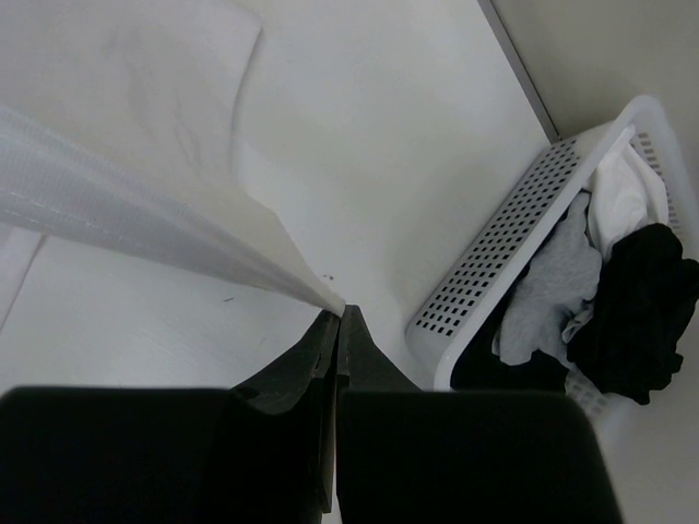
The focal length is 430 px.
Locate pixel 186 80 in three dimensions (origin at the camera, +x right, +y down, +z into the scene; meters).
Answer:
(-0.119, -0.123, 0.293)

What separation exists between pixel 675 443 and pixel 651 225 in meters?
0.218

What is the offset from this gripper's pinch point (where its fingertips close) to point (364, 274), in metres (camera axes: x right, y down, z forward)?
(0.010, -0.005, 0.244)

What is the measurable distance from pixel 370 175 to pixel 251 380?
1.028 feet

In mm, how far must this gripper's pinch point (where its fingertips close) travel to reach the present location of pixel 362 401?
116

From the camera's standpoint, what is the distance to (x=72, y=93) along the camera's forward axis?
0.261 metres

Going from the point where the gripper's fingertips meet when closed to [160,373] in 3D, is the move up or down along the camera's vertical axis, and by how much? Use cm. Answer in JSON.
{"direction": "down", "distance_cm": 6.7}

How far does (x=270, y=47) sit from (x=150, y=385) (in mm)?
268

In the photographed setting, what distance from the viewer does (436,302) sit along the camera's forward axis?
0.407m

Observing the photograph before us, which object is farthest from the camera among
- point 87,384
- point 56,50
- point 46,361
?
point 87,384

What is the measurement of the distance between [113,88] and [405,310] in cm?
30.0

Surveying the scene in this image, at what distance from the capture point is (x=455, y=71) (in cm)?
40.5

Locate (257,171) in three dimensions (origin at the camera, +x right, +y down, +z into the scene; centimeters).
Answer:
(-7.8, -6.7, 32.9)

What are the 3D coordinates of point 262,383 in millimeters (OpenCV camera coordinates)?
(-18, 23, 80)

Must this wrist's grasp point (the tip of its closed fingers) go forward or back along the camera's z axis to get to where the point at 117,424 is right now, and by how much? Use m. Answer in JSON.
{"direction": "back", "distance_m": 0.117}

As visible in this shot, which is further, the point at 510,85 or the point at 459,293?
the point at 510,85

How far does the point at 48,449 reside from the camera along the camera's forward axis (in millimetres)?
31

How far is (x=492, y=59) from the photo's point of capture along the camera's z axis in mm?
423

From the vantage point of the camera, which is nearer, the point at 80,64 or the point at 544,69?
the point at 80,64

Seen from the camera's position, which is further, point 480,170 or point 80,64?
point 480,170

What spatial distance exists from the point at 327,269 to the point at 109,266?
16.5cm

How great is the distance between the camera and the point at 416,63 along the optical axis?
38.2 centimetres

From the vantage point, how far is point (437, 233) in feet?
1.399

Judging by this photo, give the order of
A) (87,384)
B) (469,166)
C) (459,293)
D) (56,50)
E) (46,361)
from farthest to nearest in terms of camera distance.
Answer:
(469,166) → (459,293) → (87,384) → (46,361) → (56,50)

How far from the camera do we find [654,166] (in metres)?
0.436

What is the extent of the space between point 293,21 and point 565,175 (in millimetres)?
269

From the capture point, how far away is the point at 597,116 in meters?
0.459
